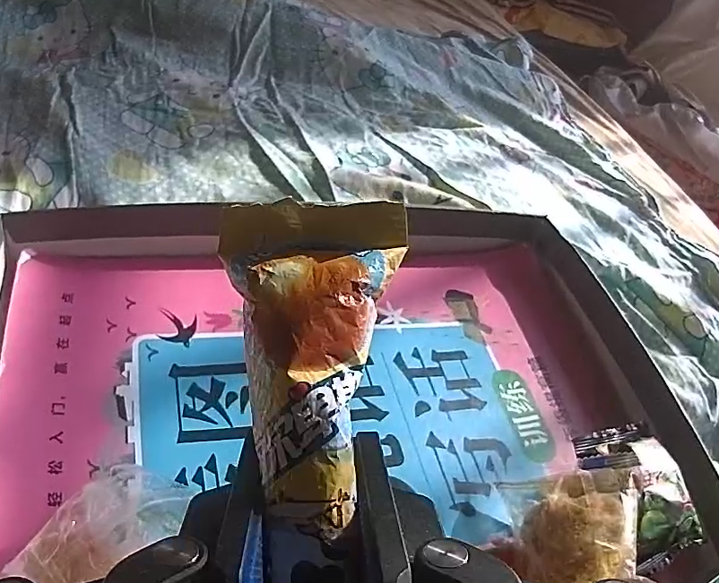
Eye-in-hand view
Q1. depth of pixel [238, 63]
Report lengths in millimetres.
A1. 457 mm

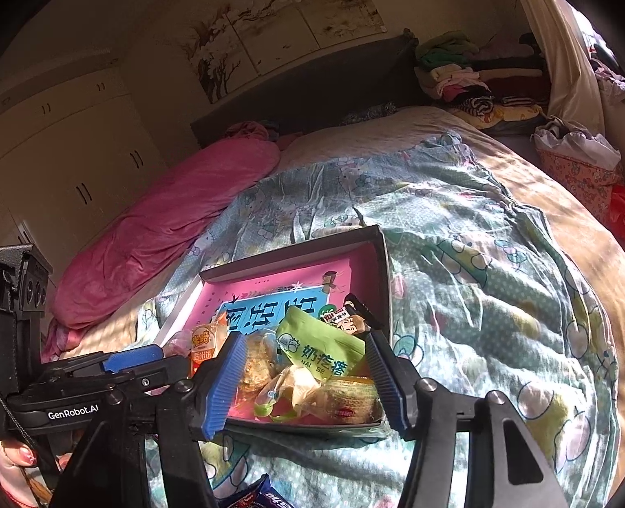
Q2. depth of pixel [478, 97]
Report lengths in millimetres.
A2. 966 mm

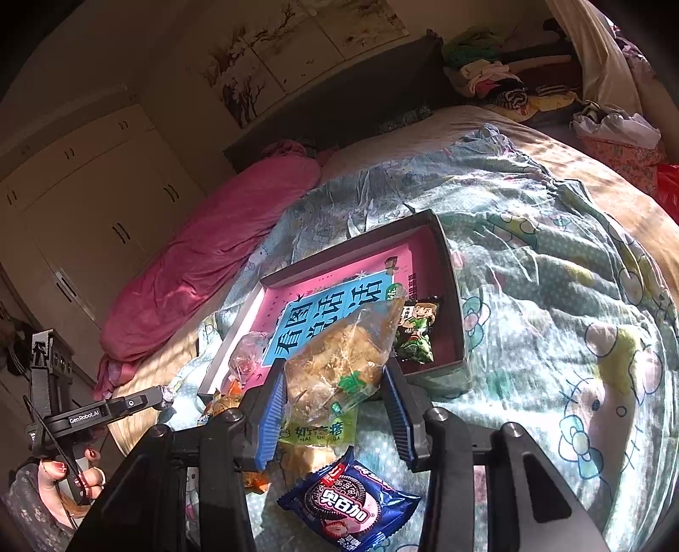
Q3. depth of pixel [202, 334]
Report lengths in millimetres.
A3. 455 mm

